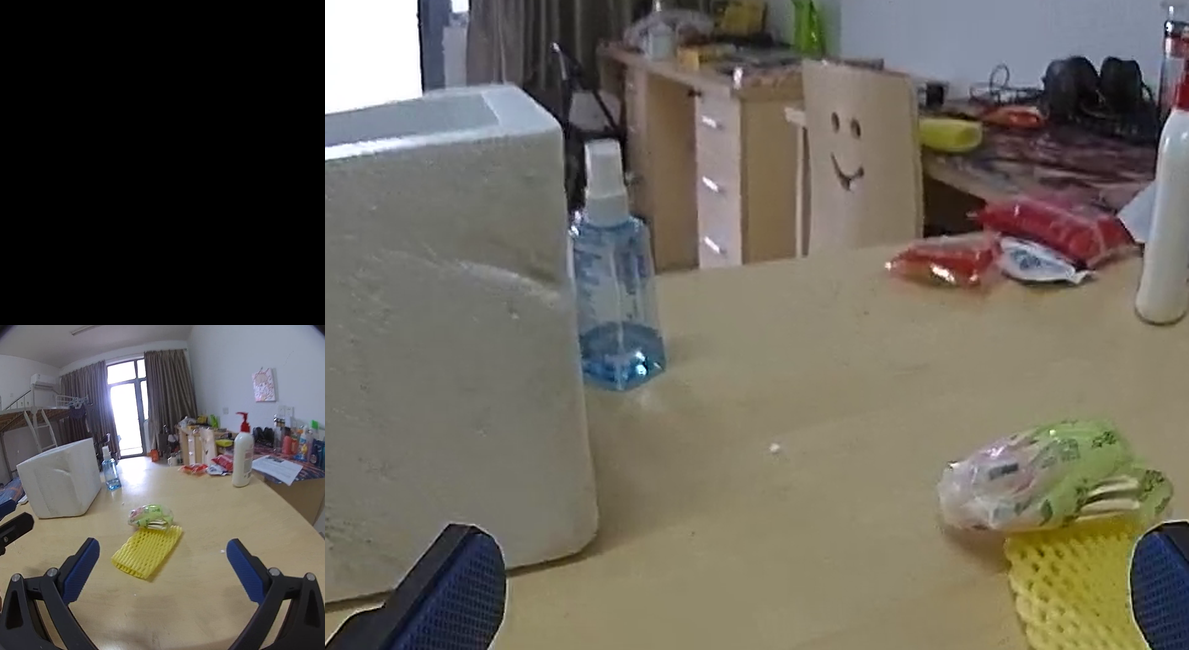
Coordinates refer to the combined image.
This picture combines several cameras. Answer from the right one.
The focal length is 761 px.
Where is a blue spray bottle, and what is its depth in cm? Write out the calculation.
Position in the image: (614, 301)
Endpoints: (602, 149), (626, 389)
Apparent size = sqrt((626 - 602)**2 + (389 - 149)**2) = 241 px
True size ~ 12.6 cm
Distance from the camera = focal length * true size / apparent size = 761 * 12.6 / 241 = 39.8 cm
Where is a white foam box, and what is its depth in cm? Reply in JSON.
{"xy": [331, 338], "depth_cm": 19.7}
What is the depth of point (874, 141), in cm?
102.3
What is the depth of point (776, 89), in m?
1.65
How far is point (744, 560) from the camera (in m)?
0.28
